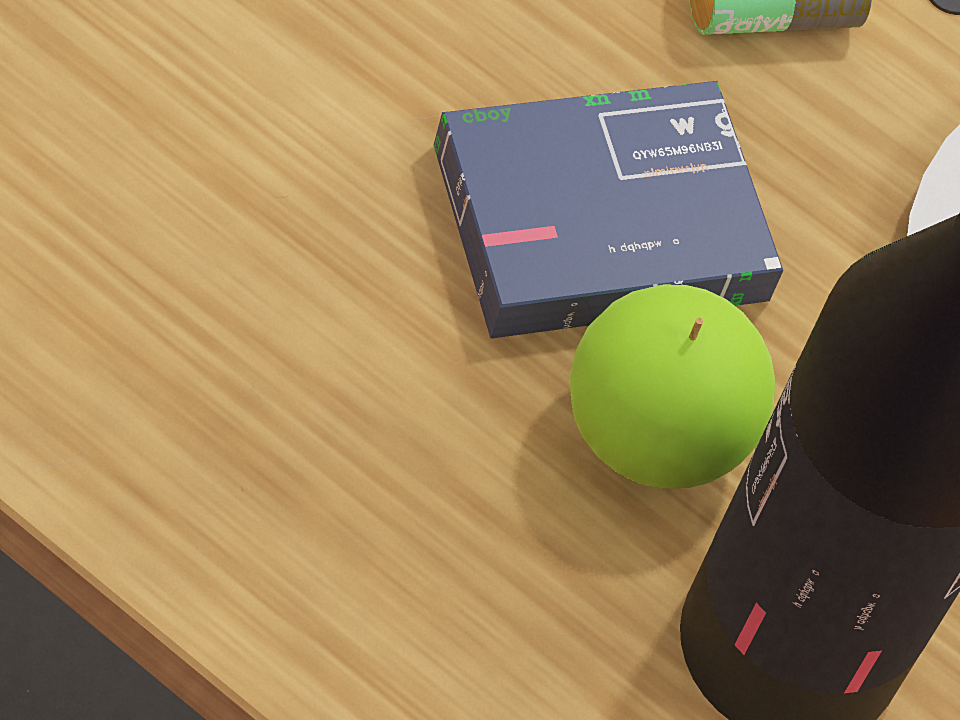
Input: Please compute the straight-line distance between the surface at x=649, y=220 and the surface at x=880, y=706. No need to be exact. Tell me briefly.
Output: Around 19 cm, point to point.
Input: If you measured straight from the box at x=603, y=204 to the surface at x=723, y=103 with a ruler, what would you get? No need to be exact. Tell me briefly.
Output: My estimate is 7 cm.
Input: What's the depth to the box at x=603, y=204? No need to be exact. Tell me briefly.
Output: Looks like 114 cm.
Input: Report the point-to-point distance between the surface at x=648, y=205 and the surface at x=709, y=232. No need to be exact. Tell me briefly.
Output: They're about 2 cm apart.
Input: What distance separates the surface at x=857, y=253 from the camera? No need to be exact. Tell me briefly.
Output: Approximately 118 cm.
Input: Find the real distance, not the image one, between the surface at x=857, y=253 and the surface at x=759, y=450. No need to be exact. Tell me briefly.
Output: Roughly 20 cm.
